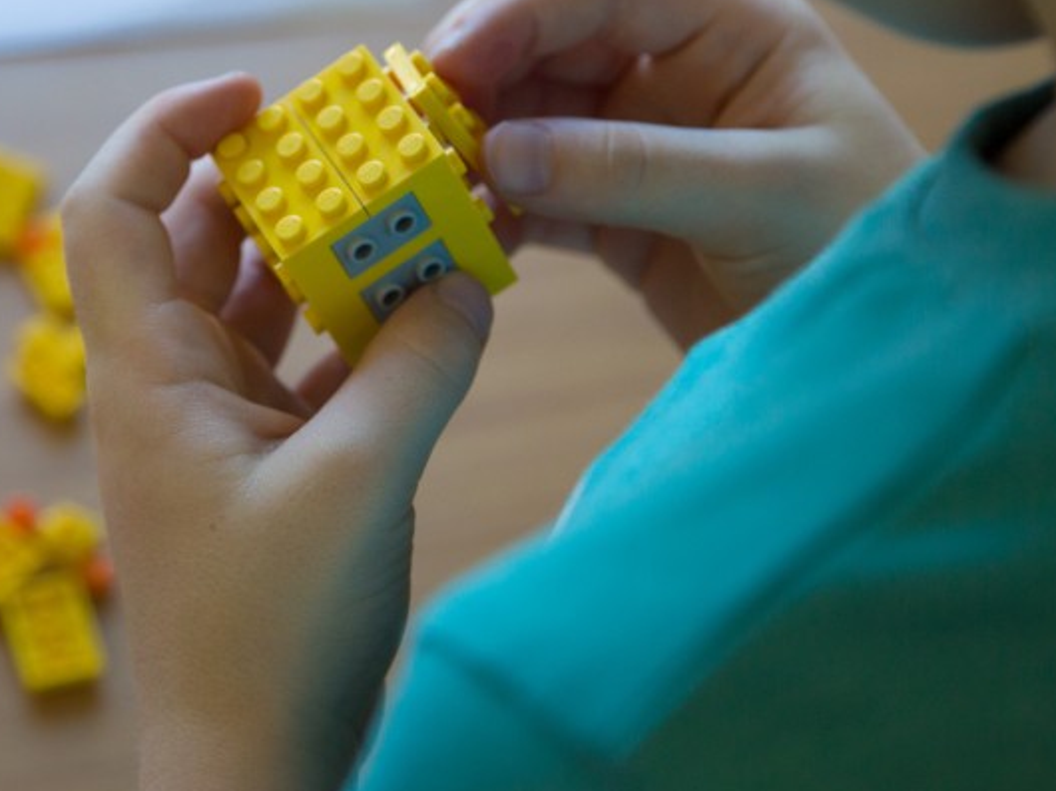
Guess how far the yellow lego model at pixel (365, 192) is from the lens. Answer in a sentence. From where the picture was taken, the yellow lego model at pixel (365, 192) is about 470mm away.
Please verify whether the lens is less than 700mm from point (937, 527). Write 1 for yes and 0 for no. 1
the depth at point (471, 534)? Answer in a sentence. In this image, the depth of point (471, 534) is roughly 566mm.
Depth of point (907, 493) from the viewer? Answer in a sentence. The picture puts point (907, 493) at a depth of 396mm.
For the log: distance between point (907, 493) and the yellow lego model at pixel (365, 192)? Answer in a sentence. The vector from point (907, 493) to the yellow lego model at pixel (365, 192) has a length of 111mm.
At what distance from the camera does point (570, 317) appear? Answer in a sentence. In this image, the depth of point (570, 317) is roughly 601mm.
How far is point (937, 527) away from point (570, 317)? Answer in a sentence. Between point (937, 527) and point (570, 317), the distance is 208mm.
